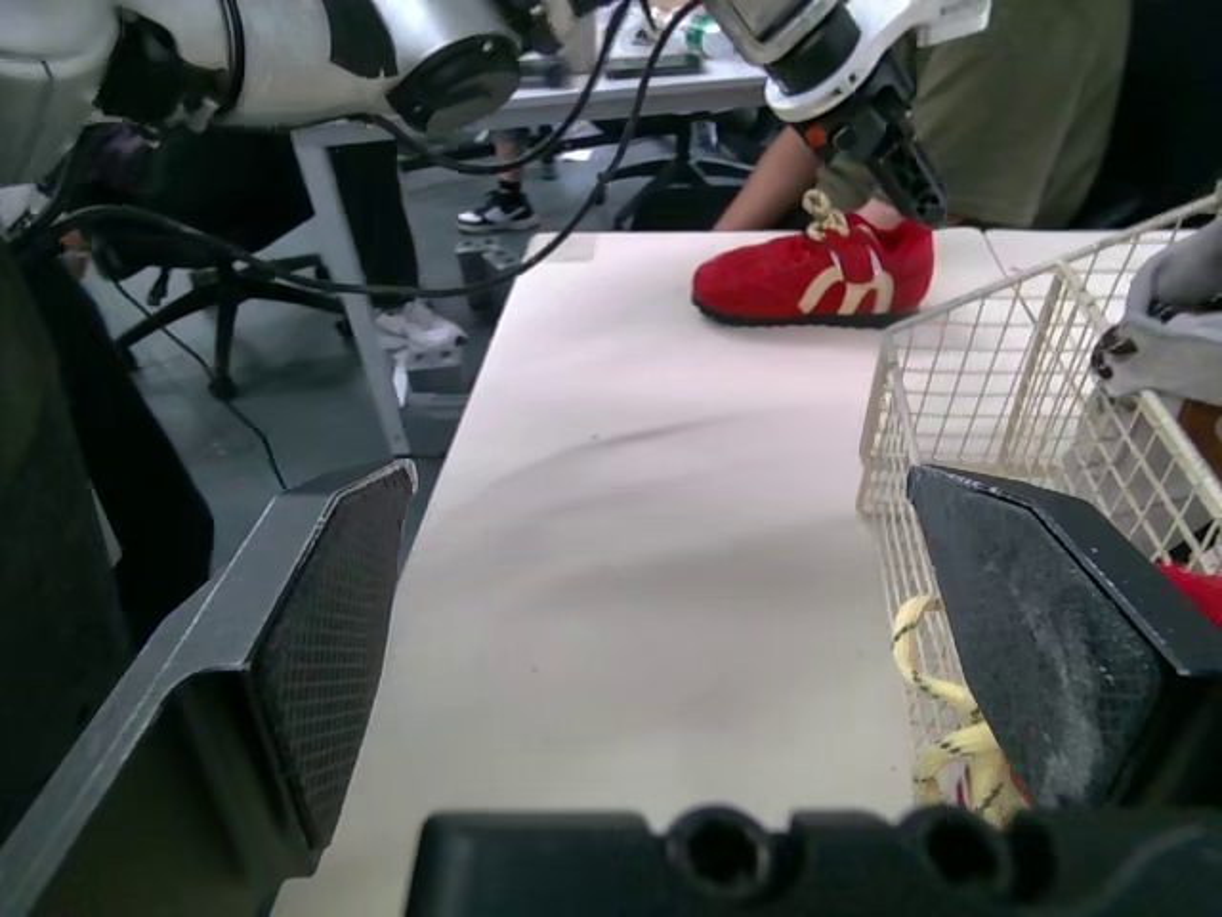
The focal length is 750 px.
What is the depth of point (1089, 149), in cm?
77.1
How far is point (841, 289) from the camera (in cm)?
49.4
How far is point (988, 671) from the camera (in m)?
0.081
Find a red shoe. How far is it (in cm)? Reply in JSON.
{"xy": [846, 272], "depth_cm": 48.9}
